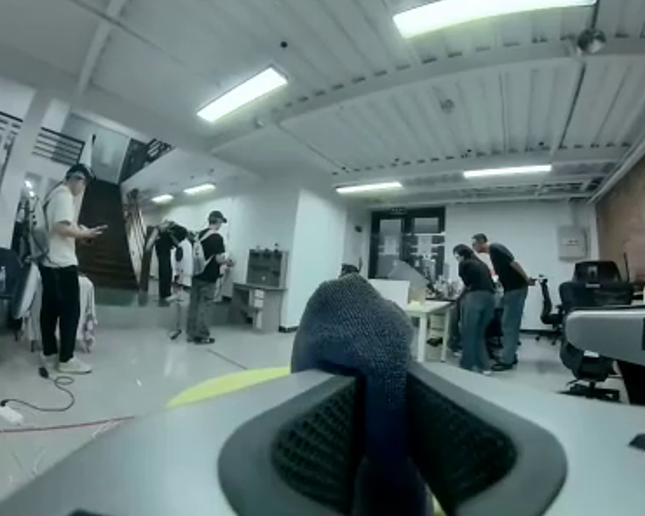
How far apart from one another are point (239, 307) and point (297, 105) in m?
3.275

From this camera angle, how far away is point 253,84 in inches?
80.04

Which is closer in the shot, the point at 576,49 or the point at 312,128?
the point at 576,49

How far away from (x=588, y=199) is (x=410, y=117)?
397.6cm

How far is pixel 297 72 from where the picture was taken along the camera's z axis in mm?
2361

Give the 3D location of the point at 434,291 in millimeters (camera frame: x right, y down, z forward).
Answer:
(1421, 459, 3179)

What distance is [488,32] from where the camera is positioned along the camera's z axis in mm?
1391

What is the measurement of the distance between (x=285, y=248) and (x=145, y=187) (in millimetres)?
3610

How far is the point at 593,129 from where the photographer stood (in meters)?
2.020

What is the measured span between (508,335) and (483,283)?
0.811 metres

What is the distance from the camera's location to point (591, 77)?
1.354 metres

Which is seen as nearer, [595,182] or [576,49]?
[576,49]

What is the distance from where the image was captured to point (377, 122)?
3.099 meters

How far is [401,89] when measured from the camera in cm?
213.2

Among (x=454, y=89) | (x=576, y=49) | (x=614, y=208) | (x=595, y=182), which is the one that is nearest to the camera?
(x=576, y=49)

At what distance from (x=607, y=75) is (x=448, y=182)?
10.338 feet

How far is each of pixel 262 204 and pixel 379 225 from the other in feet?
7.515

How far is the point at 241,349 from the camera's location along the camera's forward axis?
10.664 feet

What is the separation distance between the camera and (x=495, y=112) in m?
2.370

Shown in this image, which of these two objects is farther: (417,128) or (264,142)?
(264,142)

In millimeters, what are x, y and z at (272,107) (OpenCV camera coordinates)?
(-676, -1844, 3032)

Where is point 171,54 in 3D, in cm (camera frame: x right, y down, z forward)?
(-163.3, -197.3, 216.2)

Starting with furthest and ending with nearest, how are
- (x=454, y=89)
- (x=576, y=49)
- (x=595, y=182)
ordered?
(x=595, y=182) > (x=454, y=89) > (x=576, y=49)
